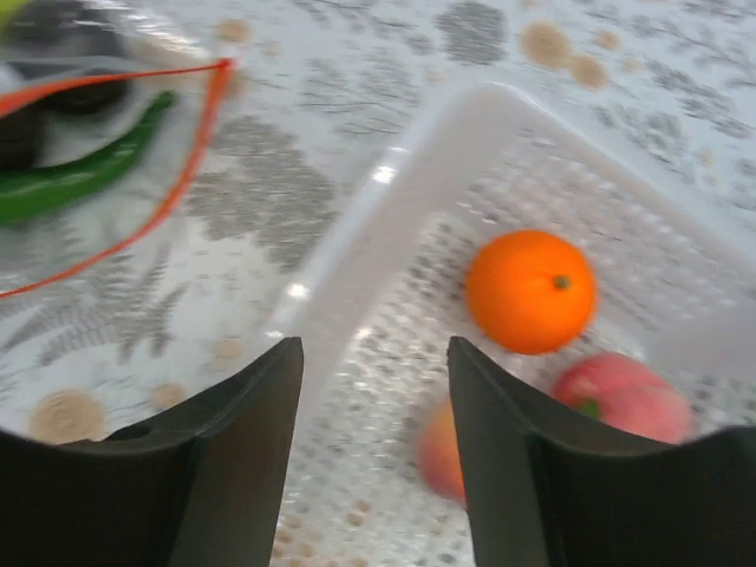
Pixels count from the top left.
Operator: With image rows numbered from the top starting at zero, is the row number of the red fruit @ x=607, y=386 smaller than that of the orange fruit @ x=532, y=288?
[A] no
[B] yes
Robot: A
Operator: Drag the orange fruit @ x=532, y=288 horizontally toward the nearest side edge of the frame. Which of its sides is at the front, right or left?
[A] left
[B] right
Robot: B
